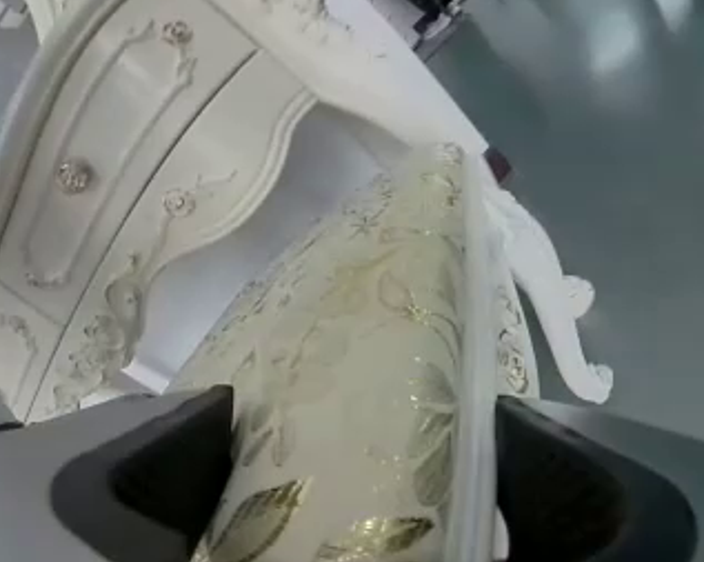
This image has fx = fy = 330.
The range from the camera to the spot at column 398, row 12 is 86.8 in.
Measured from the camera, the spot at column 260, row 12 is 9.1 in away.
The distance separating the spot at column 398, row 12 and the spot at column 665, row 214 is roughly 108.1 in.
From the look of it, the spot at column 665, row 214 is 17.1 in from the camera.
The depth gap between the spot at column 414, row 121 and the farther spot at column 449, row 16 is 71.2 in.
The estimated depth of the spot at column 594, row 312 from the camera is 18.7 in.
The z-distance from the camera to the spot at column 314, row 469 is 3.2 in.
